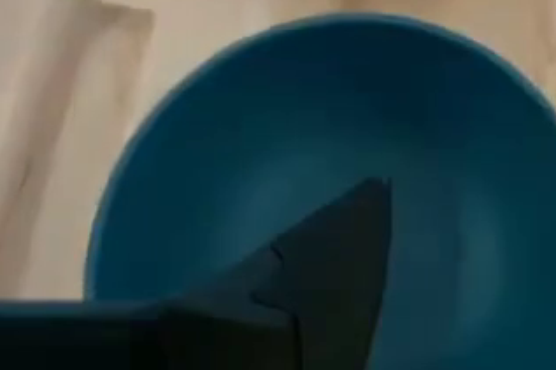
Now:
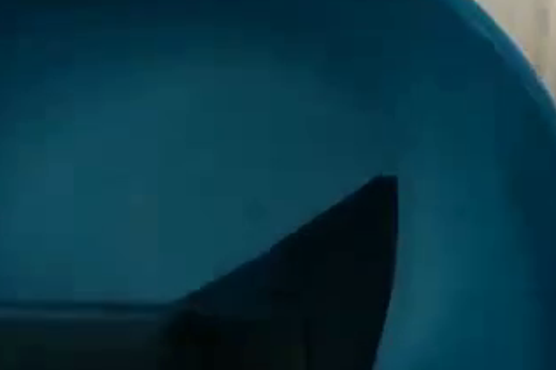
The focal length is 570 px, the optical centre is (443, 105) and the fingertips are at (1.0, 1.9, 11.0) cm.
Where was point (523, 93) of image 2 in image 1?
[543, 117]
